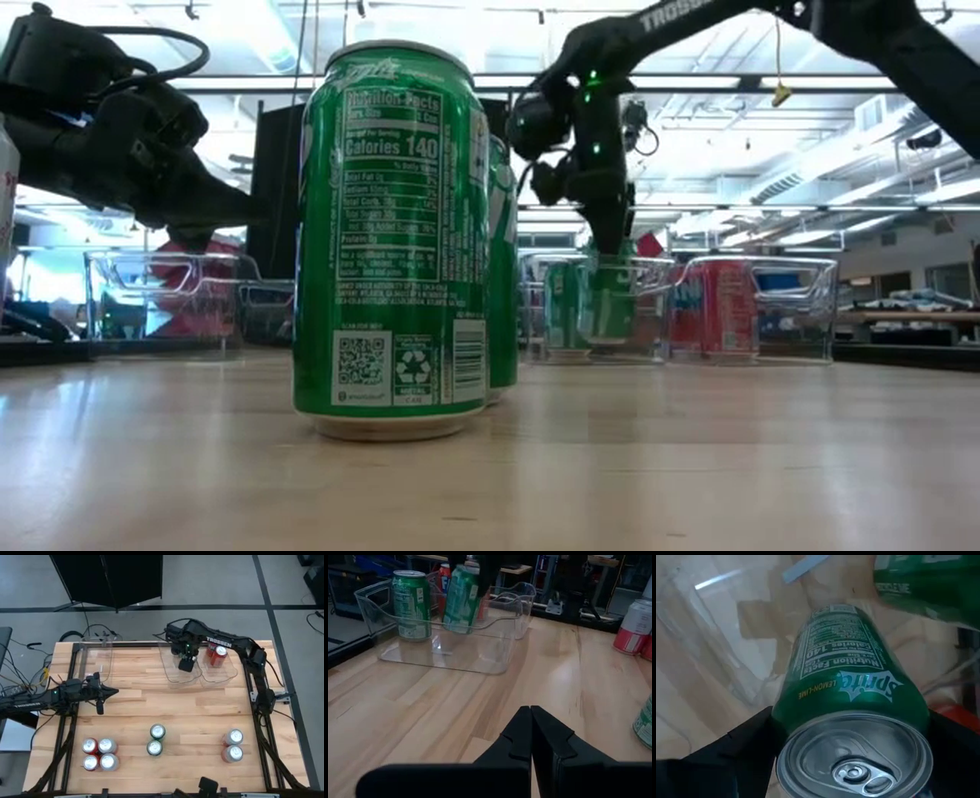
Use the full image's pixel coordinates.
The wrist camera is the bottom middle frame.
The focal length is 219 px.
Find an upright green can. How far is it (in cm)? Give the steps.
Position in the image: (411, 604)
Edge pixels: (394, 606), (429, 603)
Span in pixels = √((429 − 394)² + (606 − 603)²) = 35 px
True span ≈ 6.2 cm
Distance from the camera = focal length × true span ÷ span in pixels = 219 × 6.2 ÷ 35 = 38.8 cm
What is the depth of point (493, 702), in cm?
32.1
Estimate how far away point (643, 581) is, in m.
4.610
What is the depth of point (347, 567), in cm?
263.9
